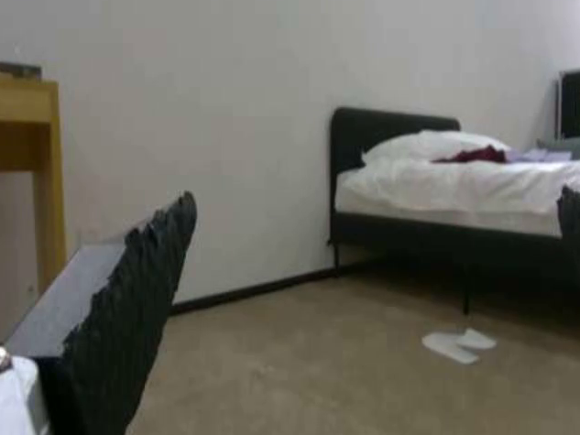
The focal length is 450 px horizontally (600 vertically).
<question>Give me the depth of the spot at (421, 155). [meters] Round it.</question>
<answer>approx. 2.72 meters</answer>
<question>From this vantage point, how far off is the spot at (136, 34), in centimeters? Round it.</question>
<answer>approx. 213 centimeters</answer>
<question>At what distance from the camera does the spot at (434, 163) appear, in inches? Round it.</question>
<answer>approx. 93 inches</answer>
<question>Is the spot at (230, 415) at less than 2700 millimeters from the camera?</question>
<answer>yes</answer>
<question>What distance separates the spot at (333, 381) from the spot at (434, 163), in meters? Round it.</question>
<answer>approx. 1.22 meters</answer>
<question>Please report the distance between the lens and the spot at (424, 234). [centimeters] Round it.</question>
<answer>approx. 223 centimeters</answer>
